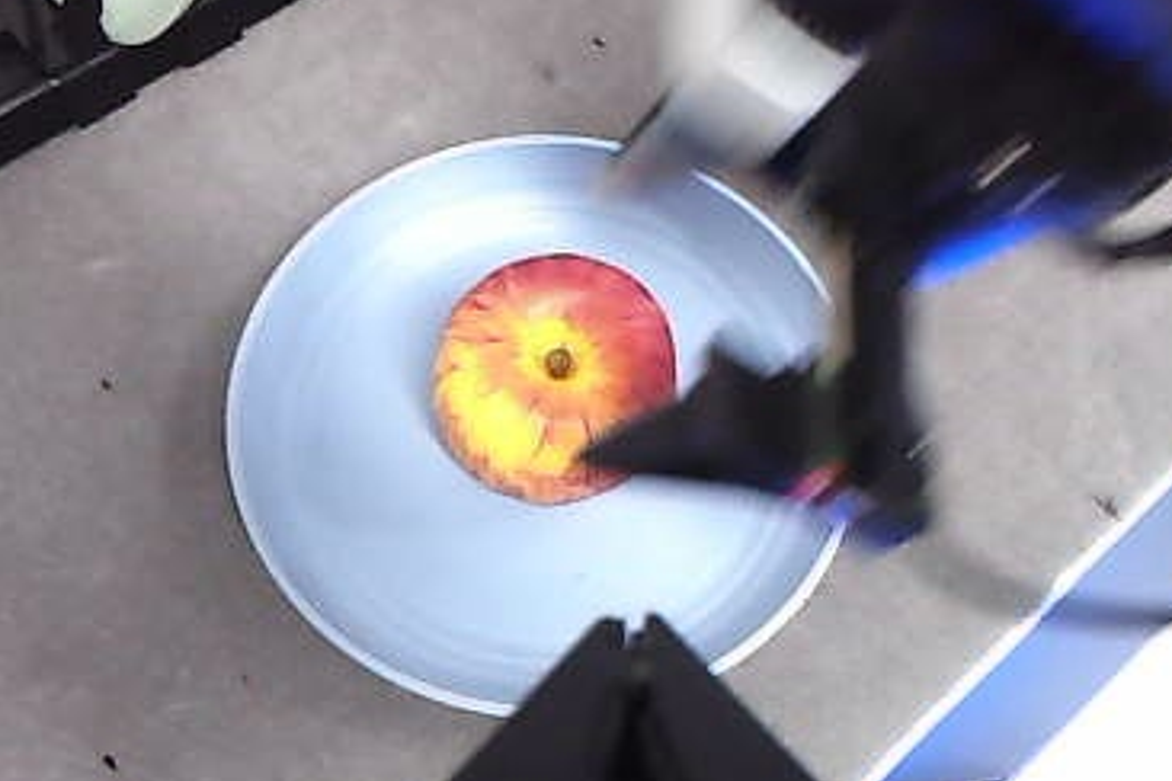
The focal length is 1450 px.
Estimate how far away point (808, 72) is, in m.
0.274
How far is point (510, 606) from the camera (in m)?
0.443
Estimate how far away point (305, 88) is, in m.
0.527
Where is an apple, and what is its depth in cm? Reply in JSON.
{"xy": [558, 350], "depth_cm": 43.8}
